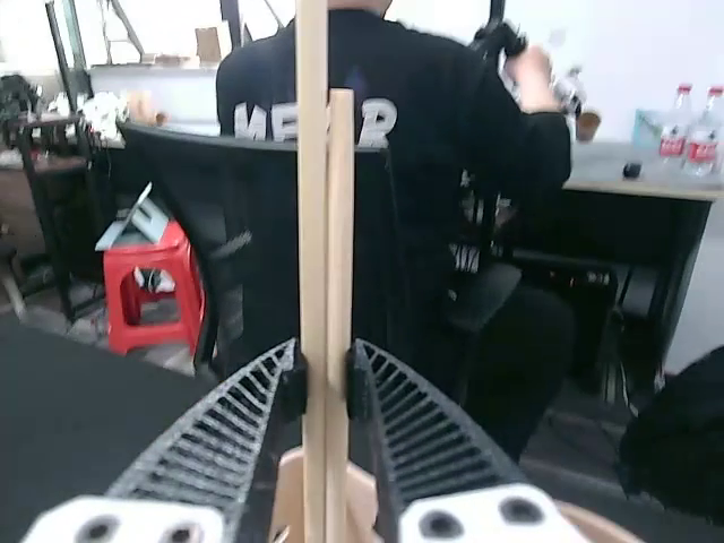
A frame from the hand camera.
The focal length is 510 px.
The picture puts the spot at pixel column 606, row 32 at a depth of 1.61m.
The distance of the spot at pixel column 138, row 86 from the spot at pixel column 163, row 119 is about 0.21m.
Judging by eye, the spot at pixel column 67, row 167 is 1.93m from the camera.
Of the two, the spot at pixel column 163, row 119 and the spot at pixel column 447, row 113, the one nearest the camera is the spot at pixel column 447, row 113.
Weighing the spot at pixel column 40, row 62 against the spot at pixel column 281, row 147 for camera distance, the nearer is the spot at pixel column 281, row 147.
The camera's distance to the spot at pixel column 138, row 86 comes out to 2.43m.
